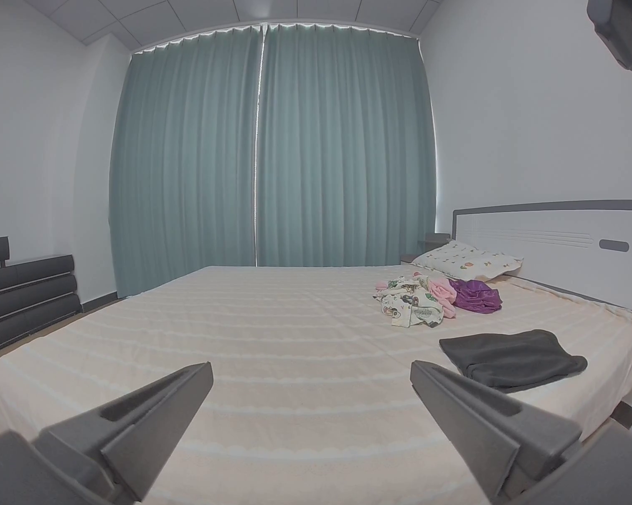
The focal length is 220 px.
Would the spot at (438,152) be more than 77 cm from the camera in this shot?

Yes

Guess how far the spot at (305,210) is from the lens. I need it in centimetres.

189.0

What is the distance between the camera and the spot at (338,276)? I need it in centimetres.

125.8

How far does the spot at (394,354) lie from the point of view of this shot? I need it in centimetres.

43.4

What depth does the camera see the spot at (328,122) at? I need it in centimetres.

180.3

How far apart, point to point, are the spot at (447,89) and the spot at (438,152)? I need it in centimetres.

60.5

